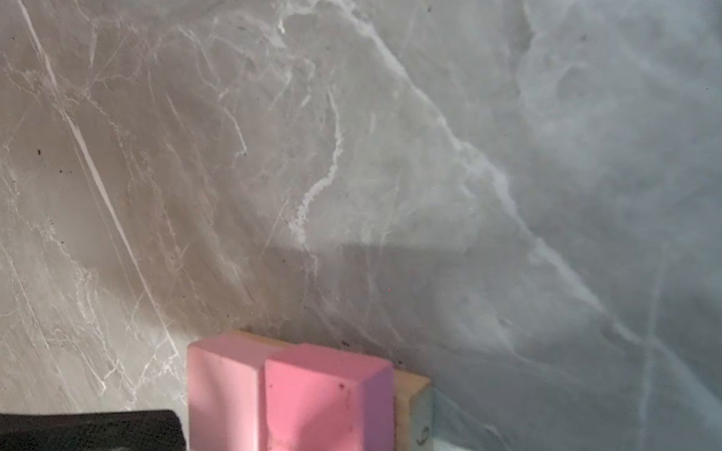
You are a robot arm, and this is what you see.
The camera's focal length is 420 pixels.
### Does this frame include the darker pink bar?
yes

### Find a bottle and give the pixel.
I don't see any bottle in this image.

